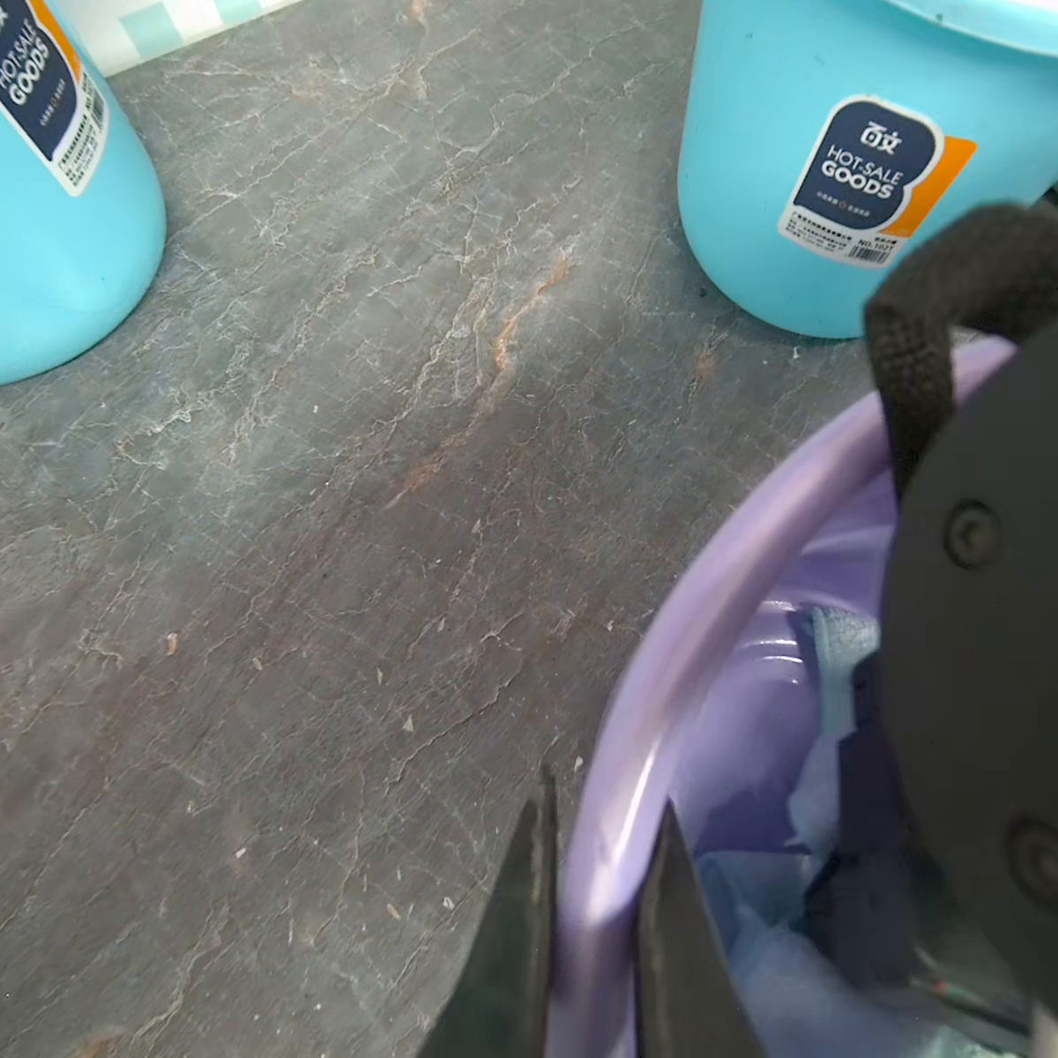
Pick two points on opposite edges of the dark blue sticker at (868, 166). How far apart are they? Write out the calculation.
True span ≈ 3.8 cm
Edge pixels: (818, 144), (909, 185)
Span in the image = √((909 − 818)² + (185 − 144)²) = 100 px
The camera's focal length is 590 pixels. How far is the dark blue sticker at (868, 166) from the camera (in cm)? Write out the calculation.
Depth = focal length × true span ÷ span in the image = 590 × 3.8 ÷ 100 = 22.4 cm
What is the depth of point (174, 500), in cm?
28.5
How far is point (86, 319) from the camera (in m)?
0.287
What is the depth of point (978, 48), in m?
0.181
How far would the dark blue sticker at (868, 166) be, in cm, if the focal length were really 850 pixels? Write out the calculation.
Depth = focal length × true span ÷ span in the image = 850 × 3.8 ÷ 100 = 32.3 cm
